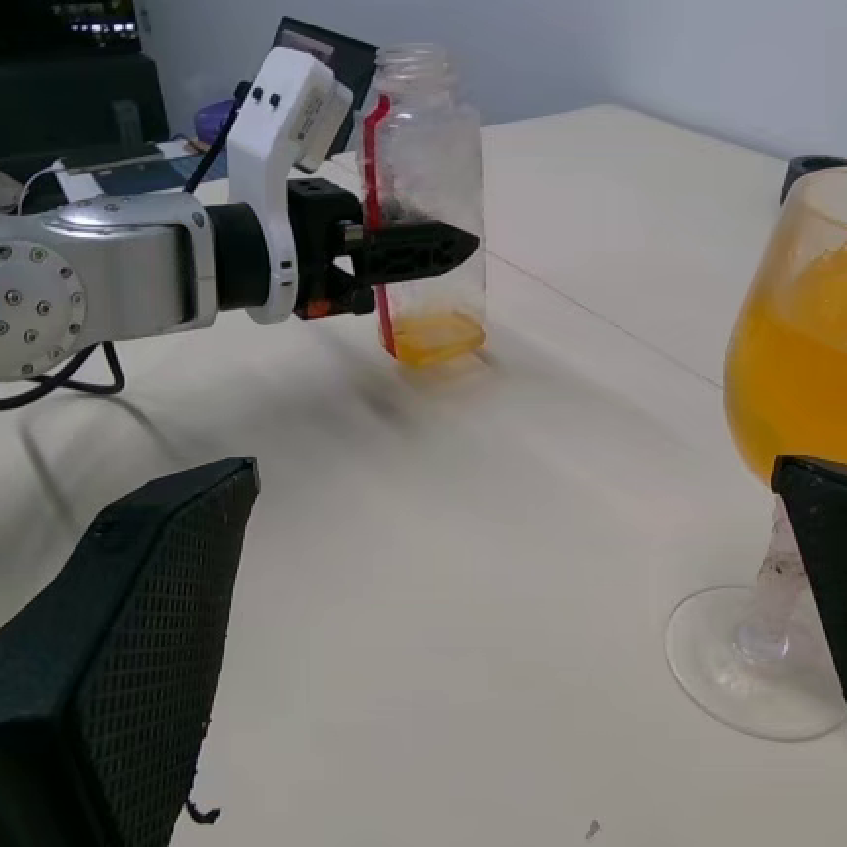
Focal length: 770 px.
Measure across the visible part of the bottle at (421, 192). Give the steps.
True span ≈ 16.2 cm
Opposite edges: (417, 44), (427, 363)
Span in the image = √((427 − 417)² + (363 − 44)²) = 319 px
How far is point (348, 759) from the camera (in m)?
0.239
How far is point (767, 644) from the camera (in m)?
0.275
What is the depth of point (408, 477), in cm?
35.2
